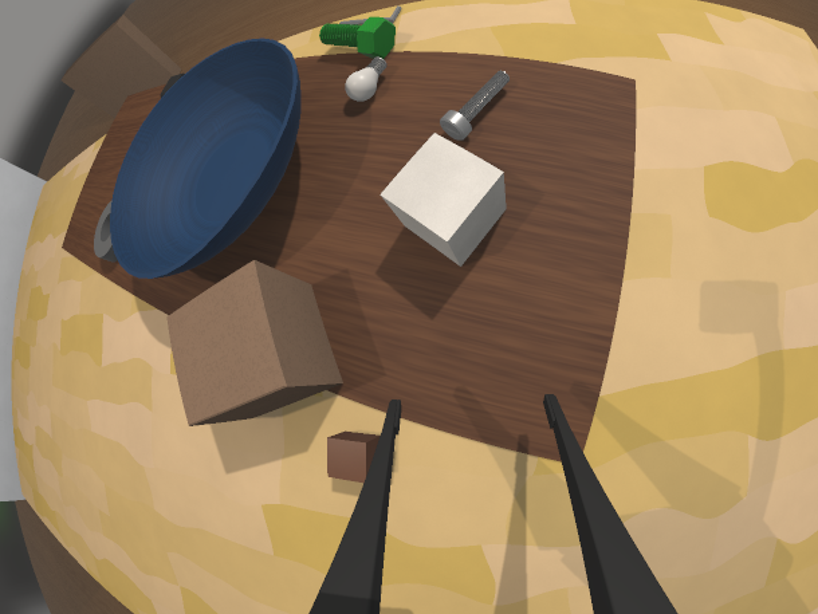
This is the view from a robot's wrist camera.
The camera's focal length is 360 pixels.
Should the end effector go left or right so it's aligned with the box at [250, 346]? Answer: left
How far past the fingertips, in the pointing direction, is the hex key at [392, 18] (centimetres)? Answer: 22.6
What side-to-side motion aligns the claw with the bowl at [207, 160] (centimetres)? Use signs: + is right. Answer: -21.7
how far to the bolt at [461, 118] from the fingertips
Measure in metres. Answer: 0.156
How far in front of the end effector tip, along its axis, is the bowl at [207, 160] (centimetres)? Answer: 17.1
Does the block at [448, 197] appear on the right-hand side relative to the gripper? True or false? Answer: false
